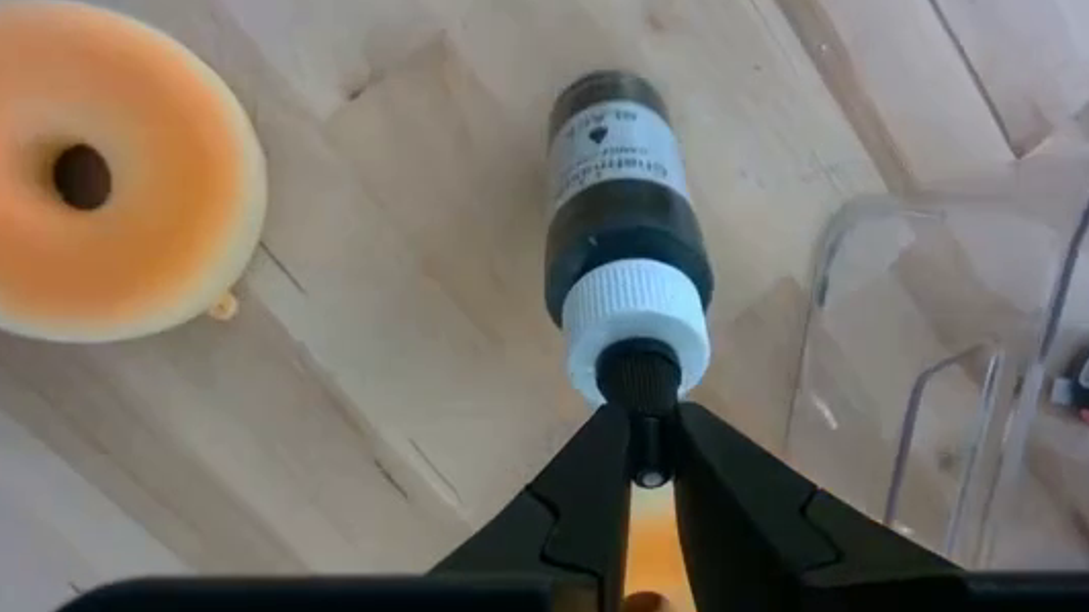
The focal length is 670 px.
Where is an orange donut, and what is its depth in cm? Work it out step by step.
Pixel: (109, 175)
Opposite edges: (107, 11), (107, 338)
Span in pixels = 338 − 11 = 327 px
Real span ≈ 7.8 cm
Distance = focal length × real span / span in pixels = 670 × 7.8 / 327 = 16.0 cm
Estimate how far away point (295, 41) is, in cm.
18.4
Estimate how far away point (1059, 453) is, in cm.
25.1
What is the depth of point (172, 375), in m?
0.193
